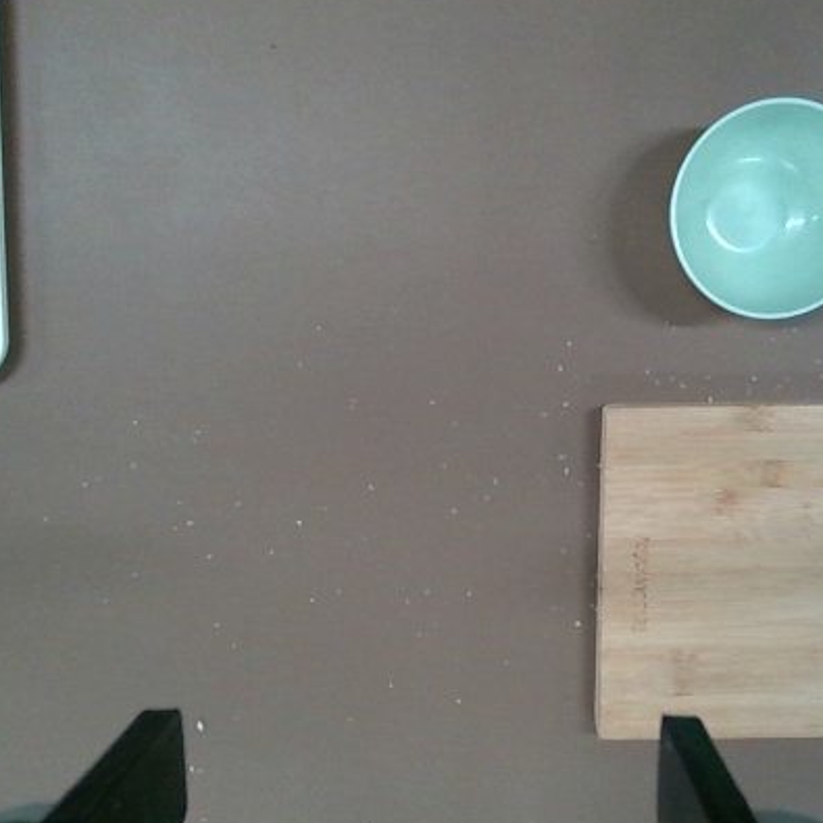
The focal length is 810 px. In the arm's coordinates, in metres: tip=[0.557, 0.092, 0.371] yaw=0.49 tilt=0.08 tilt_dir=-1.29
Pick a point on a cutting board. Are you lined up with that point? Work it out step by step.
Cutting board: at (776, 536)
Spot straight below the gripper: (468, 423)
Gap right in the picture: about 0.202 m
Gap up in the picture: about -0.077 m
Picture right, in the arm's axes = (cos(yaw), sin(yaw)) = (cos(0.49), sin(0.49)) = (0.882, 0.471)
Picture up, in the arm's axes = (-sin(yaw), cos(yaw)) = (-0.471, 0.882)
Move = gap right * picture right + gap up * picture up = 0.202 * (0.882, 0.471) + (-0.077) * (-0.471, 0.882) = (0.214, 0.027) m
Target = tip + move = (0.557, 0.092) + (0.214, 0.027) = (0.771, 0.119) m
Length of the move = sqrt(0.214^2 + 0.027^2) = 0.216 m
Lined up (within 0.02 m)? 0.216 >= 0.02, so no
